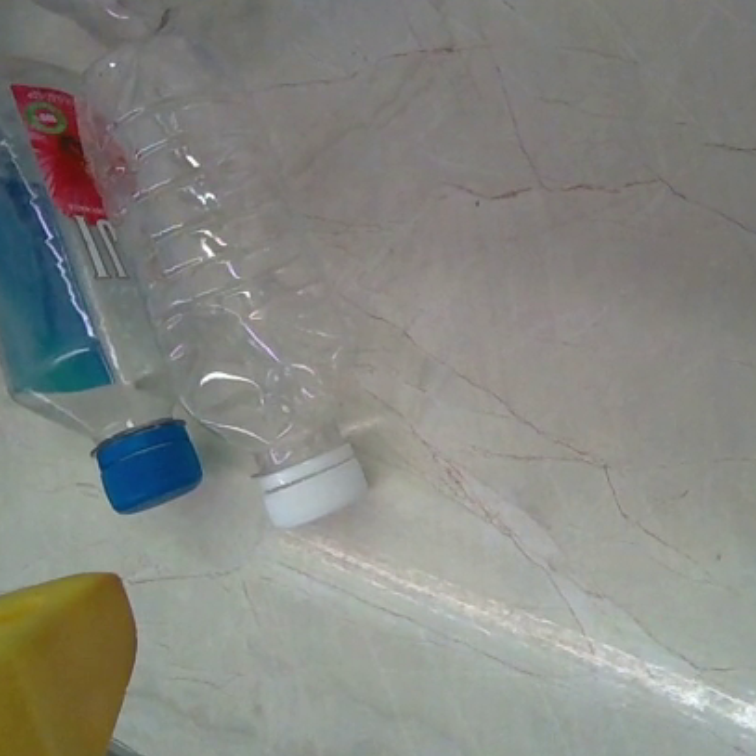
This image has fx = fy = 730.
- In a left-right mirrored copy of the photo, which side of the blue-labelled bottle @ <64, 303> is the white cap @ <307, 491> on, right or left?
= left
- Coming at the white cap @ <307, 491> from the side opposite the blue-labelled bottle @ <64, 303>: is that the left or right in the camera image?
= right
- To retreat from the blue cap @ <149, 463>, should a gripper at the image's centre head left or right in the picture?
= right
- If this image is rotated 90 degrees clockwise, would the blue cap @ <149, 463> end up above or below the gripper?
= above
